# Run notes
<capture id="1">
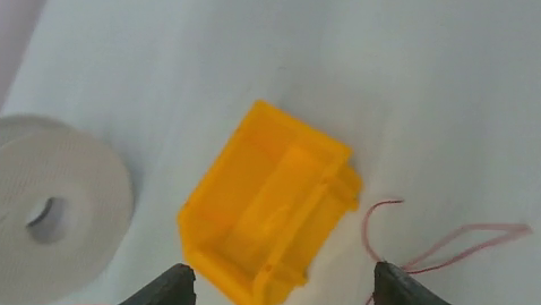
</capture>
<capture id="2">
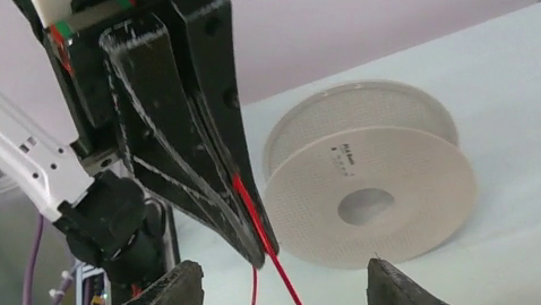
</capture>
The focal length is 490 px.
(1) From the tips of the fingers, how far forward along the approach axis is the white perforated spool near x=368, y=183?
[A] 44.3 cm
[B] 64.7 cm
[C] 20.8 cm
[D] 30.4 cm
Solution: [C]
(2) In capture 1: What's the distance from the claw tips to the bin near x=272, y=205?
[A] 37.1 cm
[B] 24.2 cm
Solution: [A]
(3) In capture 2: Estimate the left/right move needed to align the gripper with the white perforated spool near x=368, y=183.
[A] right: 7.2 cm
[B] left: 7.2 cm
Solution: [A]
